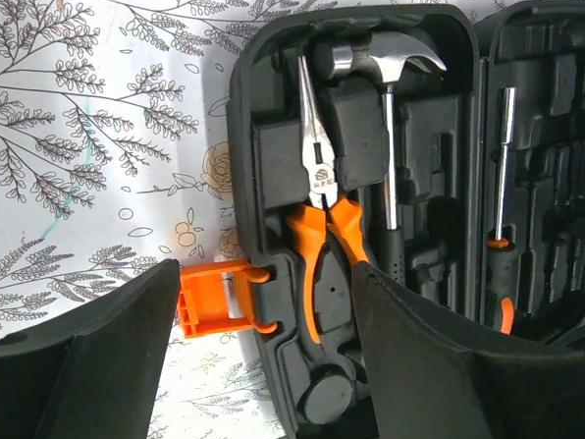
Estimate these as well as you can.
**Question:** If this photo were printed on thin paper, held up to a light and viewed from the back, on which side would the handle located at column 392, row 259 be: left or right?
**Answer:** left

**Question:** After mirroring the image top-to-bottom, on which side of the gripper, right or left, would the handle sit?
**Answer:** right

